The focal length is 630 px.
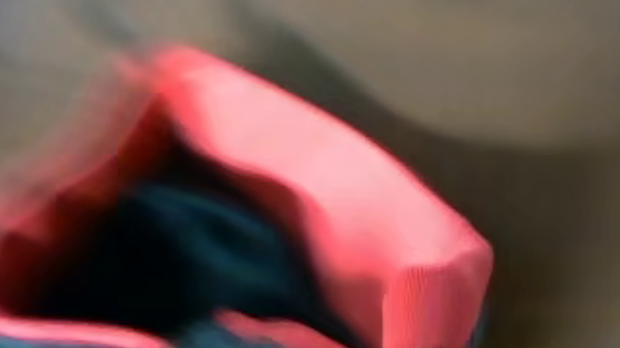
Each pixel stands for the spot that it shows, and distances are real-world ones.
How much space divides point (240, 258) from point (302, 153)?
0.149ft

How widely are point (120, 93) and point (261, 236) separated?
0.405 ft

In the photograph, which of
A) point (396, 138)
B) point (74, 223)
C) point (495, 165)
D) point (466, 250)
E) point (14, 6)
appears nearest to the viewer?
point (466, 250)

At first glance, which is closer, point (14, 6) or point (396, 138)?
point (396, 138)

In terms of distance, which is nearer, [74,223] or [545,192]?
[545,192]

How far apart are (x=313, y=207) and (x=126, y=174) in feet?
0.28

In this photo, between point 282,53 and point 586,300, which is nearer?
point 586,300

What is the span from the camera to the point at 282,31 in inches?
10.47

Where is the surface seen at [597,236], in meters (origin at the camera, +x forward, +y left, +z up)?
(0.181, -0.088, -0.019)

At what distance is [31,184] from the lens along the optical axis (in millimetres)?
327

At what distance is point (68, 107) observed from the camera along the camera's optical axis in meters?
0.33

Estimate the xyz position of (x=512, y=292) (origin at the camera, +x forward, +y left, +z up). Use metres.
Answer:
(0.191, -0.064, -0.038)

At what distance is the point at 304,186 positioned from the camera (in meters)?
0.21

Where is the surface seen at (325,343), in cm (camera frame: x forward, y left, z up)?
(19.4, -0.5, -5.2)

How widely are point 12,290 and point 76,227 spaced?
3.2cm

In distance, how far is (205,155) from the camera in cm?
23.5

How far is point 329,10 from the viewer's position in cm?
25.6

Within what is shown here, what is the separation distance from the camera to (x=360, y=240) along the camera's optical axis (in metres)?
0.20

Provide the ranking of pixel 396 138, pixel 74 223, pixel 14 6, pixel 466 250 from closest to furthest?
1. pixel 466 250
2. pixel 396 138
3. pixel 74 223
4. pixel 14 6

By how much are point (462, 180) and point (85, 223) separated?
0.482 ft

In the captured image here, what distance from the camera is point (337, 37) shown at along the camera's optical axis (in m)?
0.25

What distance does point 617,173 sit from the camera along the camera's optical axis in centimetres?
18.2

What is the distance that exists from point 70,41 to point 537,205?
25.0 cm
